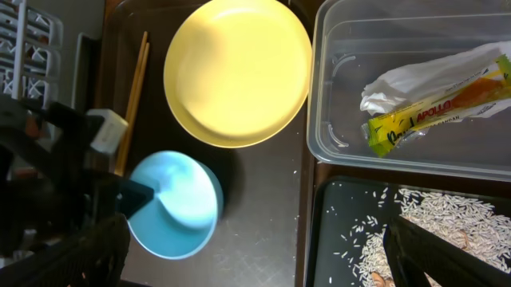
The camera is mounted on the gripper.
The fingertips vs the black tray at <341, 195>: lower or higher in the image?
In the image, the fingertips appear lower than the black tray at <341, 195>.
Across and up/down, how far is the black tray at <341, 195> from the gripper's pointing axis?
Move the gripper 9.7 cm right and 10.3 cm down.
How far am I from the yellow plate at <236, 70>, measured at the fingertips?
26.3 cm in a straight line.
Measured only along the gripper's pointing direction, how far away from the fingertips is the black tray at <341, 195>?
About 16.7 cm along the axis.
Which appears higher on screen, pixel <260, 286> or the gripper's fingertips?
In the photo, the gripper's fingertips appear higher than pixel <260, 286>.
